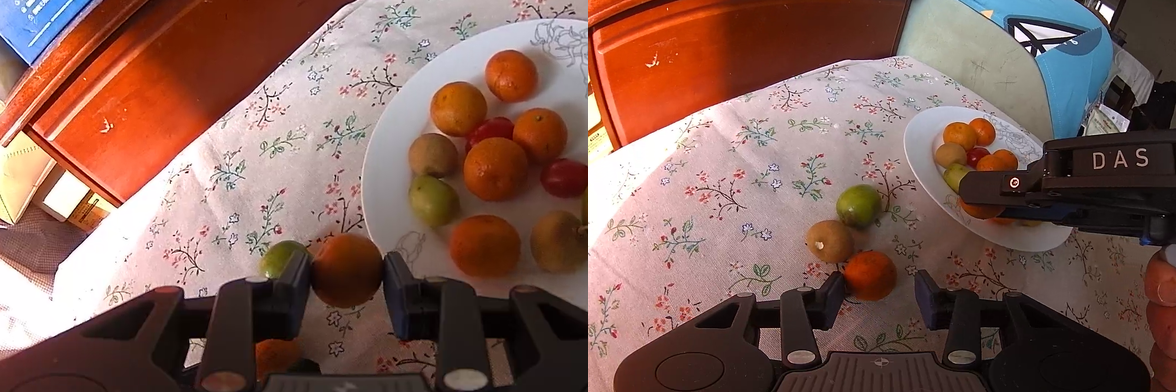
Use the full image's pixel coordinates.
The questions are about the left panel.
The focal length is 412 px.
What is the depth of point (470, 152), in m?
0.201
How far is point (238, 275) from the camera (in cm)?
26.9
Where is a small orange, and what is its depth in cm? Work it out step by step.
Location: (347, 274)
Endpoints: (347, 308), (349, 233)
Apparent size = sqrt((349 - 347)**2 + (308 - 233)**2) = 75 px
Actual size ~ 2.5 cm
Distance = focal length * actual size / apparent size = 412 * 2.5 / 75 = 13.7 cm
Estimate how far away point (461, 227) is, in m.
0.181
